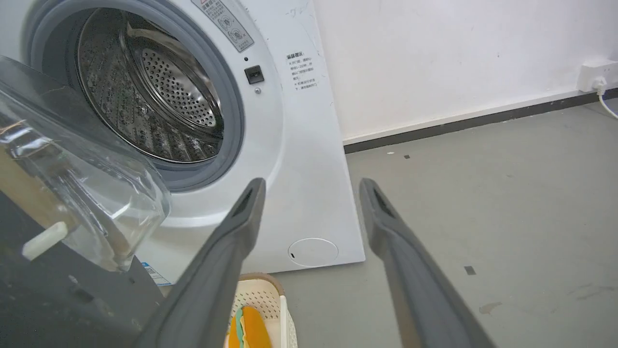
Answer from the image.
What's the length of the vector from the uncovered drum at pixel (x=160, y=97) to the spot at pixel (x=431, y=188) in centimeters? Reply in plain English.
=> Measured point to point, the uncovered drum at pixel (x=160, y=97) and the spot at pixel (x=431, y=188) are 90.1 centimetres apart.
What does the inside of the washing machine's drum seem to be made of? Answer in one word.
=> Metal
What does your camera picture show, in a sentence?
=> It shows an open front-loading washing machine on a grey floor, with a basket in front of it and two gripper fingers in the foreground.
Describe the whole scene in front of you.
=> A white front-loading washing machine stands against a pale wall with its door open, showing the metal drum inside. Below it, on a grey floor, is a light-coloured basket holding something orange and teal. Two dark gripper fingers reach in from the bottom of the view, and a white plug with a cable is at the wall on the right.
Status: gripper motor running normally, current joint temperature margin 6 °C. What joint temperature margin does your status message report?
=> 6 °C
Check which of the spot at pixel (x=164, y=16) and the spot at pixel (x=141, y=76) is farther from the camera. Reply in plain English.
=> Ranking the spot at pixel (x=164, y=16) and the spot at pixel (x=141, y=76) by depth, the farther comes out as the spot at pixel (x=141, y=76).
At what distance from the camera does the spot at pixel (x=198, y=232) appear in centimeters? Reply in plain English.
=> The range from the camera to the spot at pixel (x=198, y=232) is 51.2 centimetres.
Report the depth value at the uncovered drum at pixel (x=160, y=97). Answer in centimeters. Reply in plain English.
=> The uncovered drum at pixel (x=160, y=97) is at a depth of 75.2 centimetres.
